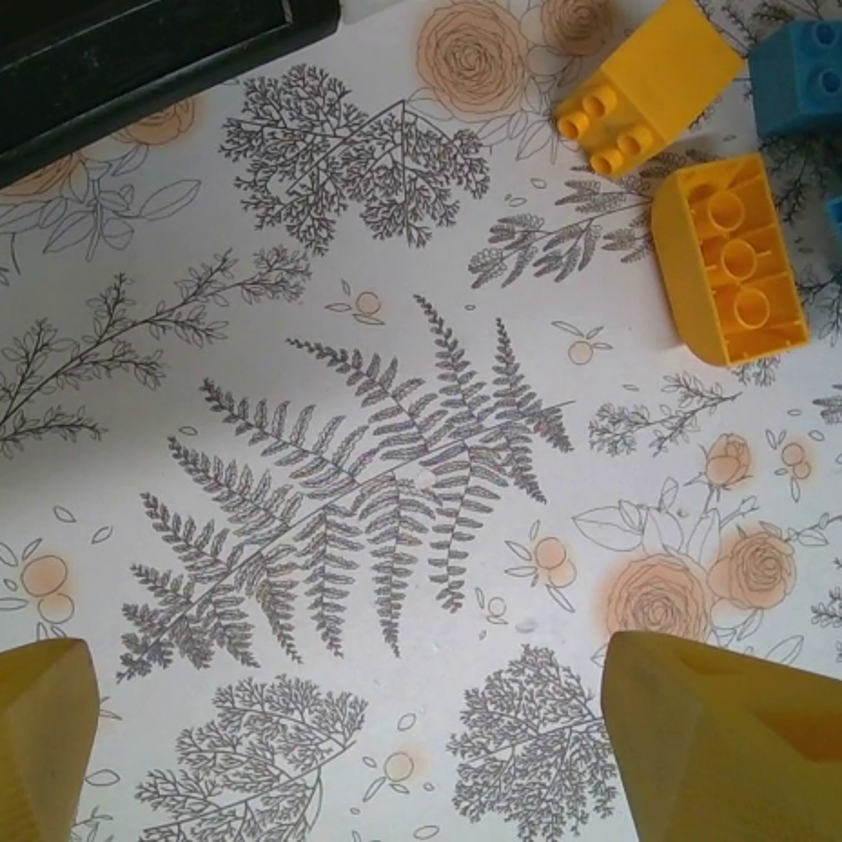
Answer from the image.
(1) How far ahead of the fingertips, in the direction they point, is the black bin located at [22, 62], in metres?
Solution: Something like 0.11 m.
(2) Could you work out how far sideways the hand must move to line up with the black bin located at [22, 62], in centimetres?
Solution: From here, 8 cm to the left.
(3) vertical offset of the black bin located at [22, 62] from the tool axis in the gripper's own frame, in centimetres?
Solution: You'd move 7 cm up.
